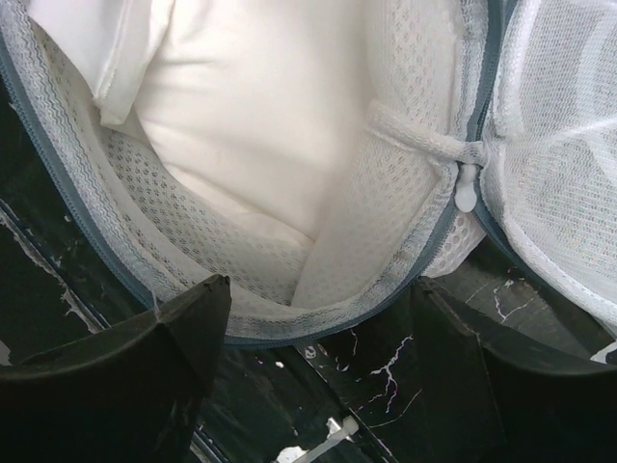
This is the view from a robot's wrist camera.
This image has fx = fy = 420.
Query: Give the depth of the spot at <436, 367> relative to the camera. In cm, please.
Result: 10.8 centimetres.
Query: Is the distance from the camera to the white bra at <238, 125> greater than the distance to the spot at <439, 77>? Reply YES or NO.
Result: YES.
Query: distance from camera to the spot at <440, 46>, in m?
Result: 0.126 metres.
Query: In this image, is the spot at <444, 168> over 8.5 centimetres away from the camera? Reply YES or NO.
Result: YES.
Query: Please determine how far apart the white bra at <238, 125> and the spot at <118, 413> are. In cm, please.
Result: 12.2 centimetres.
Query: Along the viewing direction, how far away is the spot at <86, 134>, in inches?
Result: 5.5 inches.
